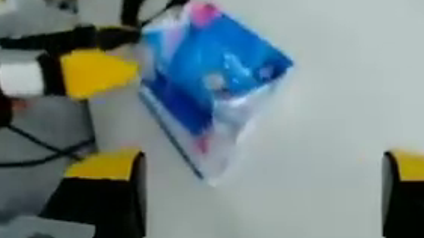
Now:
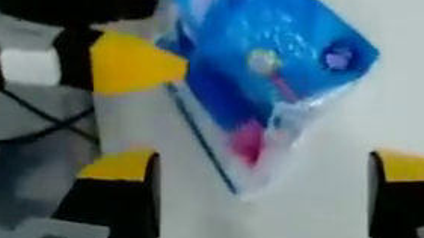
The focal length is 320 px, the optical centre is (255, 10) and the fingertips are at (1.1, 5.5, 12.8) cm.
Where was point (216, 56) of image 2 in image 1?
[181, 82]
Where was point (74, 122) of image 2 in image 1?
[75, 151]
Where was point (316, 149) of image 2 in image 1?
[260, 139]
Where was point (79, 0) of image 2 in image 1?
[64, 39]
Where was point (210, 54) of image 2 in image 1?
[177, 82]
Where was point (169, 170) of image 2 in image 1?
[153, 172]
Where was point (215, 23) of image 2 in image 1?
[179, 59]
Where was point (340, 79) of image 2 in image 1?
[264, 83]
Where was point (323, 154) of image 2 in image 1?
[266, 142]
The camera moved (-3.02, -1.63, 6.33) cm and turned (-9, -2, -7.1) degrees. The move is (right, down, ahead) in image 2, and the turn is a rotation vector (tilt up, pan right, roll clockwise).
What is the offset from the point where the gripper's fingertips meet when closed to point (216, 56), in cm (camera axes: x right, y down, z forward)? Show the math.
In image 1: (181, 82)
Lens distortion: small
With the camera's turn undone = (181, 82) rotated by (9, 2, 7.1) degrees = (189, 22)
Shift in y = 22 - 56 = -34 px
Pixels from centre = 22 - 10 = 12 px
Depth = (focal length * move down - pixels from centre * move ahead) / shift = (320 * (-1.63) - 12 * 6.33) / (-34) = (-521.6 - 75.96) / (-34) = -597.56 / (-34) = 17.6 cm
Right of the camera = (x - centre x) * depth / focal length = (216 - 255) * 17.6 / 320 = -2.1 cm
Down from the camera = (y - centre y) * depth / focal length = (56 - 10) * 17.6 / 320 = 2.5 cm
Offset = (right, down, depth) - fingertips = (-2.1, 2.5, 17.6) - (1.1, 5.5, 12.8) = (-3.2, -3.0, 4.8) cm
Would closing now pinch that exact spot? no
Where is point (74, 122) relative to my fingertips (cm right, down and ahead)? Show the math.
In image 1: (75, 151)
Lens distortion: too large to triangulate
Depth ≈ 24.1 cm
Right of the camera ≈ -16.2 cm
Down from the camera ≈ 10.1 cm
Offset = (right, down, depth) - fingertips = (-16.2, 10.1, 24.1) - (1.1, 5.5, 12.8) = (-17.3, 4.6, 11.3) cm
Would closing now pinch that exact spot? no
